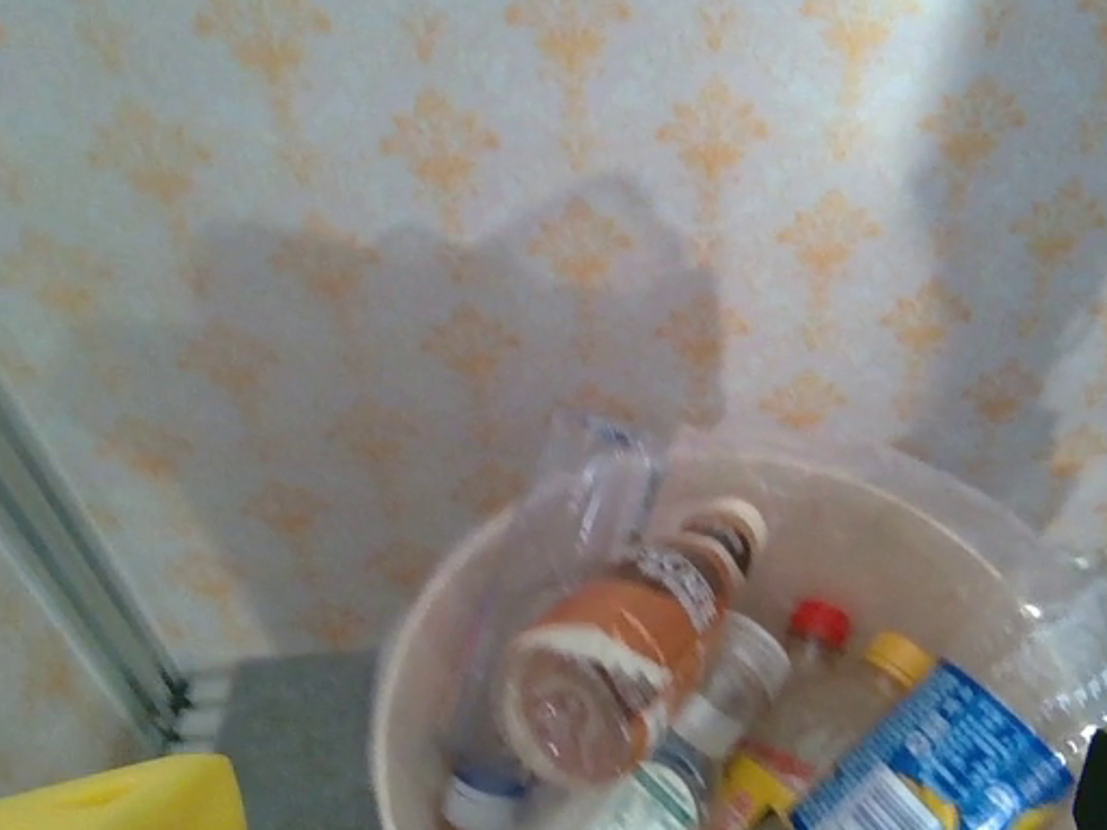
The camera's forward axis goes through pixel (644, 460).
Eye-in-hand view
[request] What is the position of the bottle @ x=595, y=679 expressed in the camera frame? Axes: x right, y down, z forward. Answer in cm.
[reply] (-1.5, 6.8, 26.5)
